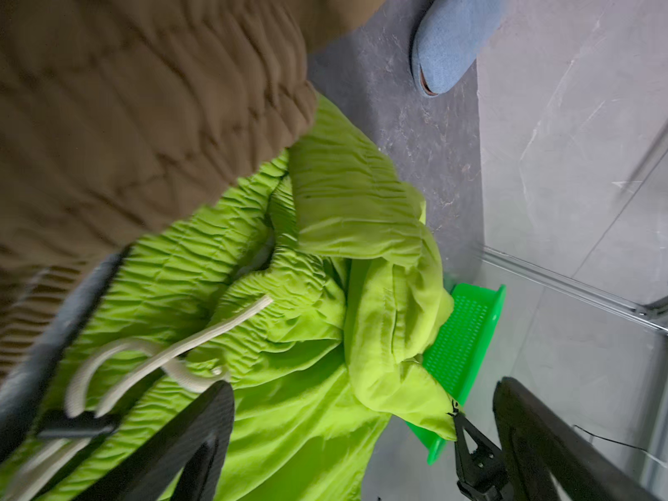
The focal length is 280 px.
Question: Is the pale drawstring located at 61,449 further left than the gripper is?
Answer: yep

